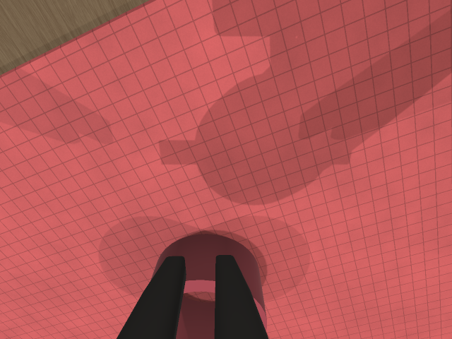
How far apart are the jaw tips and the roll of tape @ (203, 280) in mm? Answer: about 61 mm
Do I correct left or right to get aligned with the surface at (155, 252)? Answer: left
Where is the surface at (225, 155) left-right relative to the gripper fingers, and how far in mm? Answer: 13 mm to the right
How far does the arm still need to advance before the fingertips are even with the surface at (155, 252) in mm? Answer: about 86 mm
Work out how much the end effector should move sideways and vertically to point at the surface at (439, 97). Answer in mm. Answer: 156 mm to the right and 65 mm up
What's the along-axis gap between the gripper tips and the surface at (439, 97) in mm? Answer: about 78 mm
